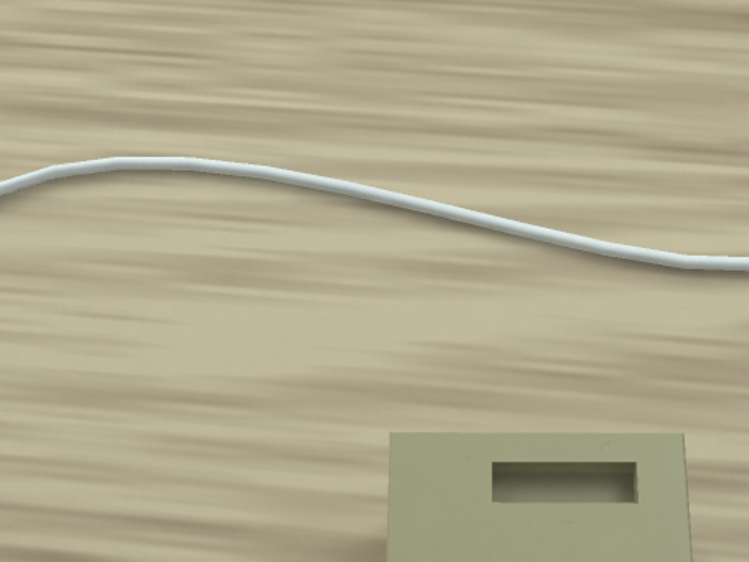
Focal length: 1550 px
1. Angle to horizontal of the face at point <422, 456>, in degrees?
0
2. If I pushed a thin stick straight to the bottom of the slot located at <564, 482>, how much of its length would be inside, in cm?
0.7
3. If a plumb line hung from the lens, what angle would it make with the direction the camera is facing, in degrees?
28
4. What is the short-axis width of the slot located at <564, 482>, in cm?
1.0
